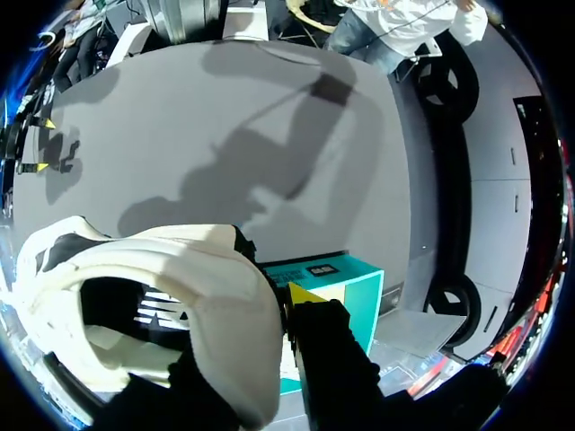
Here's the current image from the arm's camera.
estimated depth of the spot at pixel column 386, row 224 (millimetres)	499
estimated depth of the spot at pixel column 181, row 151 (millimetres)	355
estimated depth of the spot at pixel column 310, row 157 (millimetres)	427
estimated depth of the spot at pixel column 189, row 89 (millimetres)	344
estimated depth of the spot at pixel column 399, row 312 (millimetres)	513
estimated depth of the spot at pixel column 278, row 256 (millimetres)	421
